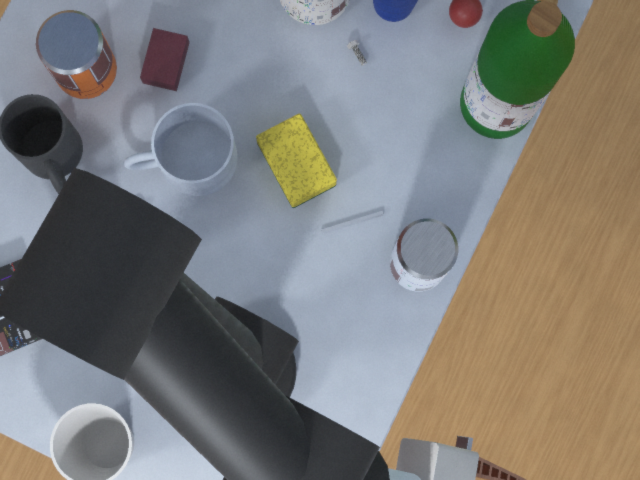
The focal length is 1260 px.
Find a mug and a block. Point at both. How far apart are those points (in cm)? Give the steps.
Mug: pixel (191, 150), depth ≈ 147.5 cm
Block: pixel (164, 59), depth ≈ 146.8 cm
Gap across the image ≈ 11.0 cm
Depth gap = 147.5 − 146.8 = 0.7 cm
Total distance = √(gap across the image² + depth gap²) = √(11.0² + 0.7²) = 11.0 cm
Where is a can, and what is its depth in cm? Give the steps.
Position in the image: (76, 54)
Edge pixels: (48, 69), (105, 39)
Size in pixels = √((105 − 48)² + (69 − 39)²) = 64 px
Actual size ≈ 7.1 cm
Distance = focal length × actual size ÷ size in pixels = 1260 × 7.1 ÷ 64 = 139.8 cm
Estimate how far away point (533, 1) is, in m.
1.259
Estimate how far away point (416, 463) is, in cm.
107.3
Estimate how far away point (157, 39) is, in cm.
147.2
